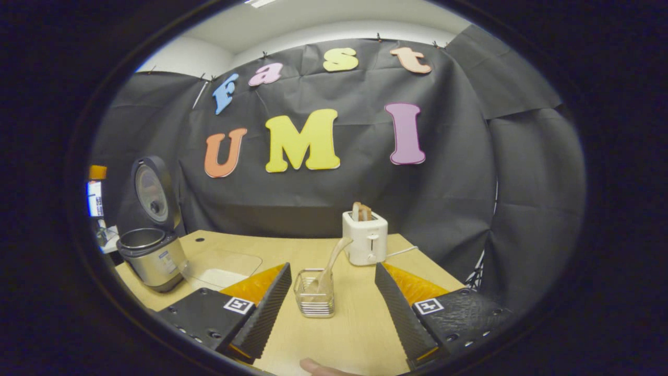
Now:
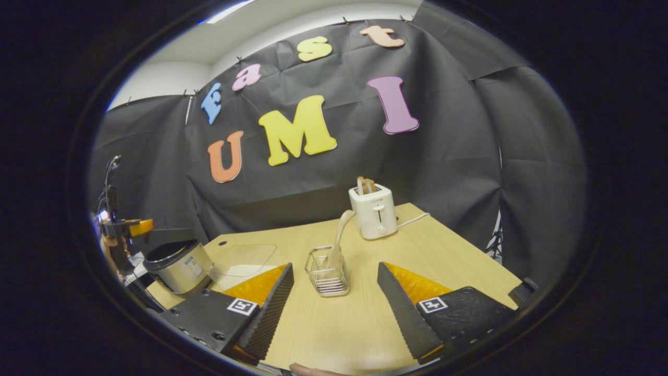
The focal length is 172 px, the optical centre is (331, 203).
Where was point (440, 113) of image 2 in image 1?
[448, 149]
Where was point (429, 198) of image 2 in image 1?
[418, 232]
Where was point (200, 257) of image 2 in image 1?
[175, 252]
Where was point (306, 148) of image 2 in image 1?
[308, 162]
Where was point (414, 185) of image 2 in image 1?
[406, 218]
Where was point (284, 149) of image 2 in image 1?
[285, 157]
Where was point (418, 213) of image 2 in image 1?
[407, 246]
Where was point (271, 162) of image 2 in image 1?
[268, 168]
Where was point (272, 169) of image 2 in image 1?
[267, 176]
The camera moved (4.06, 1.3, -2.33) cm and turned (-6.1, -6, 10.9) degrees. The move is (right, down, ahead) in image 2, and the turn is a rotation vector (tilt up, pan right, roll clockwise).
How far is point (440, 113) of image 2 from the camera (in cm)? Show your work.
Same point in image 1: (448, 149)
Lens distortion: too large to triangulate
Estimated depth: about 53.6 cm
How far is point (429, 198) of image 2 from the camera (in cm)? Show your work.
Same point in image 1: (418, 232)
Lens distortion: too large to triangulate
Estimated depth: about 70.6 cm
